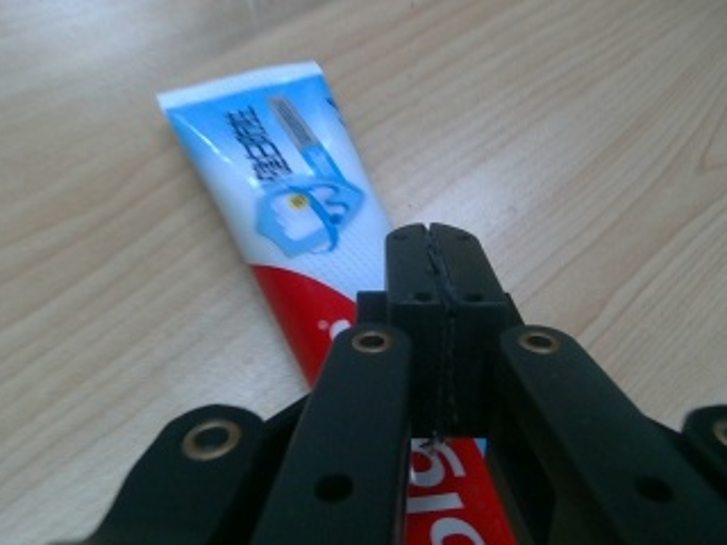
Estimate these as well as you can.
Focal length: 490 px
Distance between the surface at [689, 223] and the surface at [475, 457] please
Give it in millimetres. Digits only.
142

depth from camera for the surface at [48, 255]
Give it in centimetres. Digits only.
16.0

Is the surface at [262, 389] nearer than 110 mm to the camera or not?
No.

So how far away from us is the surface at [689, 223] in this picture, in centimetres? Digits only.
17.6

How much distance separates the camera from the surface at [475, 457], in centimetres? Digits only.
9.1

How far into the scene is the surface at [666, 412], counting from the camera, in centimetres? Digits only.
14.6

